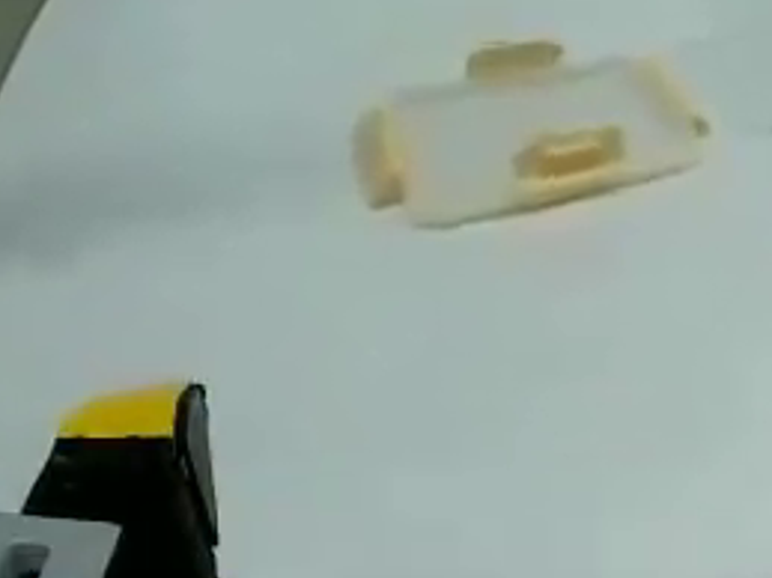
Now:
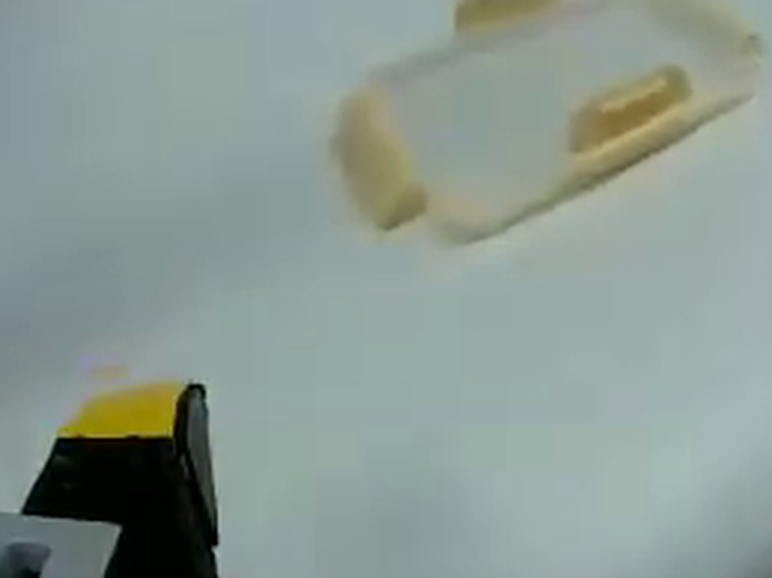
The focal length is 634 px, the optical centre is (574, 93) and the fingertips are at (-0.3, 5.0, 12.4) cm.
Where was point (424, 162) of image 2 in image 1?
[411, 166]
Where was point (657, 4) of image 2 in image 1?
[633, 80]
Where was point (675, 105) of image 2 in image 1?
[614, 161]
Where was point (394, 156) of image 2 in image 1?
[390, 158]
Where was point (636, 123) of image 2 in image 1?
[580, 168]
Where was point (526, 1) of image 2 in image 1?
[527, 62]
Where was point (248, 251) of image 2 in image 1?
[269, 203]
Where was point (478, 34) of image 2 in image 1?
[483, 80]
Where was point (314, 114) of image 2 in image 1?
[342, 115]
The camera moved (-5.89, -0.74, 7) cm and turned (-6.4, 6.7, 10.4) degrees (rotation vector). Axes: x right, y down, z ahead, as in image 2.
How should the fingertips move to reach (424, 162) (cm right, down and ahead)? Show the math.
In image 1: (411, 166)
Lens distortion: small
Corrected for the turn = (411, 166) rotated by (6.4, -6.7, -10.4) degrees = (342, 132)
Parallax in x = 342 - 424 = -82 px
Pixels from centre = 342 - 574 = -232 px
Depth = (focal length * move right - pixels from centre * move ahead) / parallax = (634 * (-5.89) - (-232) * 7) / (-82) = (-3734.26 - (-1624)) / (-82) = -2110.26 / (-82) = 25.7 cm
Right of the camera ~ -6.2 cm
Down from the camera ~ 2.9 cm
Offset = (right, down, depth) - fingertips = (-6.2, 2.9, 25.7) - (-0.3, 5.0, 12.4) = (-5.9, -2.1, 13.3) cm
Between the fingers? no
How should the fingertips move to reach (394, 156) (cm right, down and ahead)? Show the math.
In image 1: (390, 158)
Lens distortion: small
Corrected for the turn = (390, 158) rotated by (6.4, -6.7, -10.4) degrees = (318, 128)
Parallax in x = 318 - 394 = -76 px
Pixels from centre = 318 - 574 = -256 px
Depth = (focal length * move right - pixels from centre * move ahead) / parallax = (634 * (-5.89) - (-256) * 7) / (-76) = (-3734.26 - (-1792)) / (-76) = -1942.26 / (-76) = 25.6 cm
Right of the camera ~ -7.5 cm
Down from the camera ~ 2.6 cm
Offset = (right, down, depth) - fingertips = (-7.5, 2.6, 25.6) - (-0.3, 5.0, 12.4) = (-7.2, -2.4, 13.2) cm
Between the fingers? no
